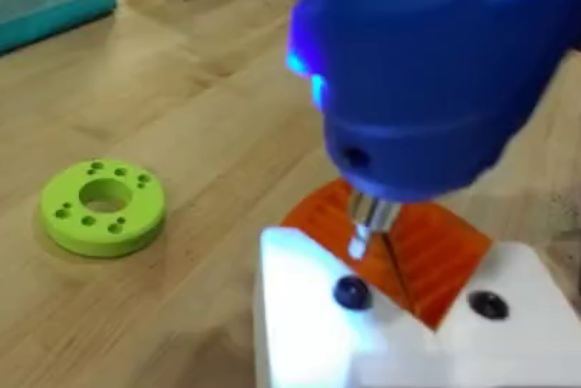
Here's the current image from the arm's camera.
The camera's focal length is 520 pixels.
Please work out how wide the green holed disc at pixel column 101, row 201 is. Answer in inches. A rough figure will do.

It's about 3 in across.

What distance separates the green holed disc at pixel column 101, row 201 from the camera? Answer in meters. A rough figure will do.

The camera is 0.40 m from the green holed disc at pixel column 101, row 201.

